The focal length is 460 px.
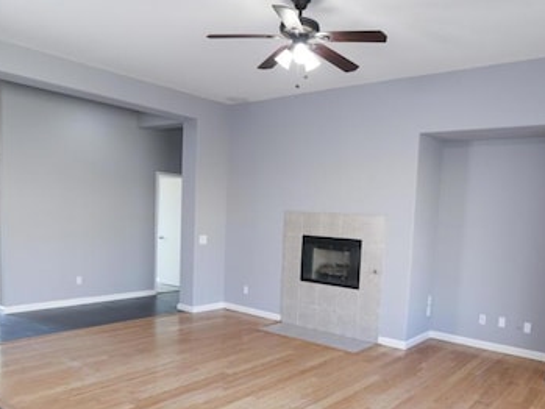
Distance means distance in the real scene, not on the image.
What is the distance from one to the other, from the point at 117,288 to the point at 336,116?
4.32 m

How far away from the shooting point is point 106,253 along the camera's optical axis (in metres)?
7.19

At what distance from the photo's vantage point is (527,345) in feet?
15.1

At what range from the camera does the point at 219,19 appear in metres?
3.87

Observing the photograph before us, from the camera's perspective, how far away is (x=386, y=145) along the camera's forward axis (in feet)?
17.0

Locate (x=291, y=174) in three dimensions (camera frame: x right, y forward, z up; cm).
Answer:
(28, 613, 38)

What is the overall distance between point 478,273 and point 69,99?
5.89 m

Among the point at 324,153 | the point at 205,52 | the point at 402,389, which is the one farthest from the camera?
the point at 324,153

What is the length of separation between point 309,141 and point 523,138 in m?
2.50

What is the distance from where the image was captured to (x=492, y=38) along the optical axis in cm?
380

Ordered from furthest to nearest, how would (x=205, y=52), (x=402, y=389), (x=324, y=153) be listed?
1. (x=324, y=153)
2. (x=205, y=52)
3. (x=402, y=389)

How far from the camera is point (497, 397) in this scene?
3.56 metres

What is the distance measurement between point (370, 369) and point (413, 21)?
10.1 ft

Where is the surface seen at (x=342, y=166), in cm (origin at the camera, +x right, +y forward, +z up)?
(88, 561, 45)

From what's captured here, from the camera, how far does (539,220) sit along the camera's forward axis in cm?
460

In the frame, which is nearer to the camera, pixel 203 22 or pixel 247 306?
pixel 203 22

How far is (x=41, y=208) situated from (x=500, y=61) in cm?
587

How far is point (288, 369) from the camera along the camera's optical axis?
4.21 m

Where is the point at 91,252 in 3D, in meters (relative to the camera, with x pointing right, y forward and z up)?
(-2.64, 7.00, -0.74)

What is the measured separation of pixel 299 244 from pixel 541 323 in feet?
9.77

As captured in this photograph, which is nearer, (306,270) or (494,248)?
(494,248)

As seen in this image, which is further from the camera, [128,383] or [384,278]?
[384,278]

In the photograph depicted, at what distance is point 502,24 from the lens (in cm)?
353
